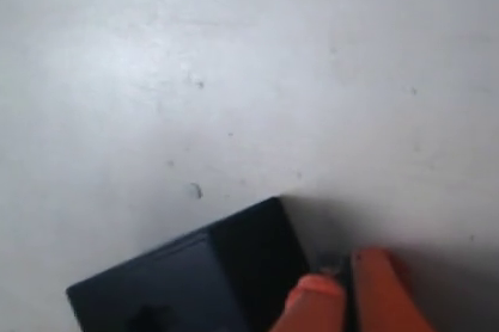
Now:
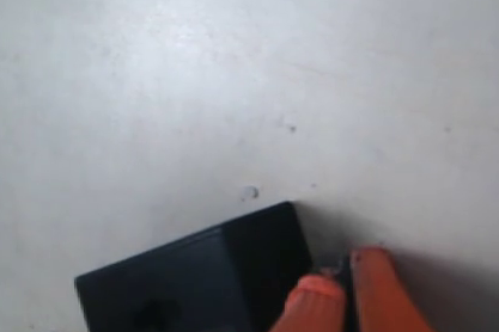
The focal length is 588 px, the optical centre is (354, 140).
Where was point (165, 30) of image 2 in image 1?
[73, 17]
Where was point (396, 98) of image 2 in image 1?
[283, 32]
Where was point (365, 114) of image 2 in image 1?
[259, 54]
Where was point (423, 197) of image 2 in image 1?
[324, 121]
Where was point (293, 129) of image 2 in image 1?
[202, 84]
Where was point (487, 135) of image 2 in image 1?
[366, 48]
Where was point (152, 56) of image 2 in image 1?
[67, 45]
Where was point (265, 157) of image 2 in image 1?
[182, 117]
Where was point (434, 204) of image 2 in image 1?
[335, 125]
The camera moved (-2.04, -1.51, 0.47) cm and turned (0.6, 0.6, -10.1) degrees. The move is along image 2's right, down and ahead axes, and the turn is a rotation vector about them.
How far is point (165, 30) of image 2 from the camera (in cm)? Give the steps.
Same point in image 1: (73, 17)
Lens distortion: small
Corrected for the turn = (73, 17) rotated by (-0.6, -0.6, 10.1) degrees = (92, -25)
Shift in x = 92 − 165 = -73 px
Pixels from centre = 92 − 354 = -262 px
Depth = (focal length × move right − pixels from centre × move ahead) / shift = (588 × (-2.04) − (-262) × 0.47) / (-73) = (-1199.52 − (-123.14)) / (-73) = -1076.38 / (-73) = 14.7 cm
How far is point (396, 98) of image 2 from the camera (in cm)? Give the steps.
Same point in image 1: (283, 32)
Lens distortion: small
Corrected for the turn = (283, 32) rotated by (-0.6, -0.6, 10.1) degrees = (296, 27)
Shift in x = 296 − 396 = -100 px
Pixels from centre = 296 − 354 = -58 px
Depth = (focal length × move right − pixels from centre × move ahead) / shift = (588 × (-2.04) − (-58) × 0.47) / (-100) = (-1199.52 − (-27.26)) / (-100) = -1172.26 / (-100) = 11.7 cm
